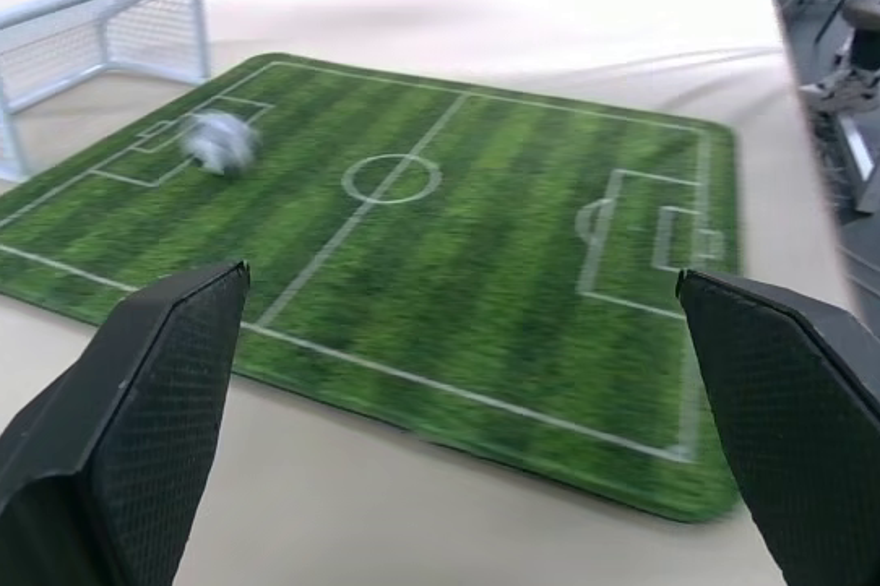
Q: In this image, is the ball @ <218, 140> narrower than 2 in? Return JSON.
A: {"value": true}
